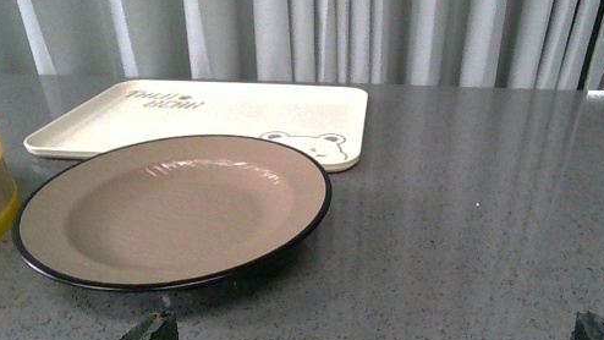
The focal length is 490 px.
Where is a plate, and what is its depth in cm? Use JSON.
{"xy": [176, 210], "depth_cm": 39.6}
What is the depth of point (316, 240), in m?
0.400
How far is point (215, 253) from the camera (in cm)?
35.0
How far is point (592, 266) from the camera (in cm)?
36.9
